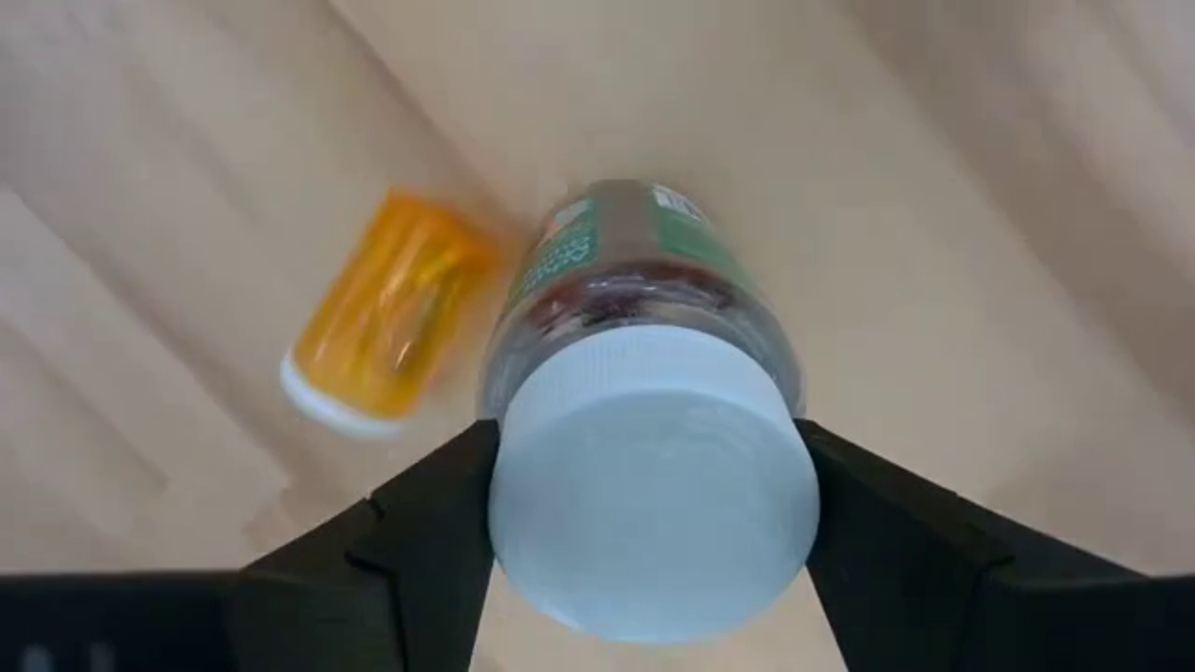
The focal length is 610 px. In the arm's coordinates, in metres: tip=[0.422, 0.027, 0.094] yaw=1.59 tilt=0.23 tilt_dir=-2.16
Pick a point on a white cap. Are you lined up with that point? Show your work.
White cap: at (654, 491)
Spot straight below the gripper: (651, 443)
Error right in the picture ≈ 0.002 m
Error up in the picture ≈ 0.003 m
Picture right, in the arm's axes = (cos(yaw), sin(yaw)) = (cos(1.59), sin(1.59)) = (-0.019, 1.000)
Picture up, in the arm's axes = (-sin(yaw), cos(yaw)) = (-1.000, -0.019)
Move = error right · picture right + error up · picture up = 0.002 · (-0.019, 1.000) + 0.003 · (-1.000, -0.019) = (-0.003, 0.002) m
Target = tip + move = (0.422, 0.027) + (-0.003, 0.002) = (0.419, 0.029) m
Length of the move = √((-0.003)² + 0.002²) = 0.004 m
Lined up (within 0.02 m)? 0.004 < 0.02, so yes
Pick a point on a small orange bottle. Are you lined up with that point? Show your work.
Small orange bottle: at (363, 357)
Spot straight below the gripper: (651, 443)
Error right in the picture ≈ -0.091 m
Error up in the picture ≈ -0.003 m
Picture right, in the arm's axes = (cos(yaw), sin(yaw)) = (cos(1.59), sin(1.59)) = (-0.019, 1.000)
Picture up, in the arm's axes = (-sin(yaw), cos(yaw)) = (-1.000, -0.019)
Move = error right · picture right + error up · picture up = -0.091 · (-0.019, 1.000) + (-0.003) · (-1.000, -0.019) = (0.005, -0.091) m
Target = tip + move = (0.422, 0.027) + (0.005, -0.091) = (0.427, -0.064) m
Length of the move = √(0.005² + (-0.091)²) = 0.091 m
Lined up (within 0.02 m)? 0.091 ≥ 0.02, so no
